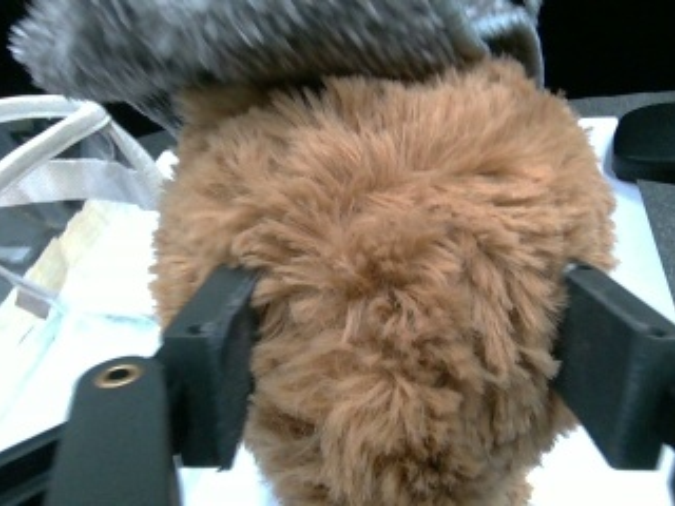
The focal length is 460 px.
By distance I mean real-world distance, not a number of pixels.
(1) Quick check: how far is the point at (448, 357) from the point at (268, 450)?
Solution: 40 mm
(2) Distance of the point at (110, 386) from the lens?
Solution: 64 mm
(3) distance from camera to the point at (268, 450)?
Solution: 91 mm
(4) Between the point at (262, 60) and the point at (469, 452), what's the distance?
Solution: 94 mm
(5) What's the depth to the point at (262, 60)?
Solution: 106 mm
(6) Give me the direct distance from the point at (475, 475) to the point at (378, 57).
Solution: 83 mm
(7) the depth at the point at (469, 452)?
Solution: 84 mm
